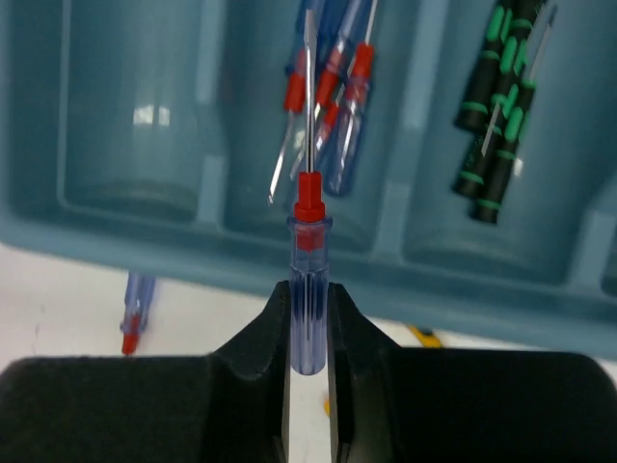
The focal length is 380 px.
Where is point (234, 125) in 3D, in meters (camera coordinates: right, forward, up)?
(-0.051, 0.246, 0.070)

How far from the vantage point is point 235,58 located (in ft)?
0.761

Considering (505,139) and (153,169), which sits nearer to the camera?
(505,139)

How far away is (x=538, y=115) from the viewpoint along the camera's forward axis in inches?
9.97

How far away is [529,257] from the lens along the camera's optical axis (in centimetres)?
26.0

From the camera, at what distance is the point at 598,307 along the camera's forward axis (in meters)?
0.212

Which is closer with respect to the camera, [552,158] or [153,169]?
[552,158]

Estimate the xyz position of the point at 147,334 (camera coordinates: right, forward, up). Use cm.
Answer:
(-14.5, 32.9, -8.7)

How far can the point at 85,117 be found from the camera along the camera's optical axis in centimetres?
26.9

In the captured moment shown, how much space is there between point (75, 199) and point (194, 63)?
131mm

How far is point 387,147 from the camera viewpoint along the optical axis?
0.828ft

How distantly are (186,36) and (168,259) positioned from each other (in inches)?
6.79

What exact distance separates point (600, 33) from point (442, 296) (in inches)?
7.67

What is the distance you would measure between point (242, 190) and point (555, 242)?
212mm

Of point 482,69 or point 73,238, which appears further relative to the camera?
point 482,69

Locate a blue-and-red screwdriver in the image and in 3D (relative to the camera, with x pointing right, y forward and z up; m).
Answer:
(308,246), at (-0.001, 0.134, -0.004)

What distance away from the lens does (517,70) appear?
24.2 cm

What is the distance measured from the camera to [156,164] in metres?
0.295
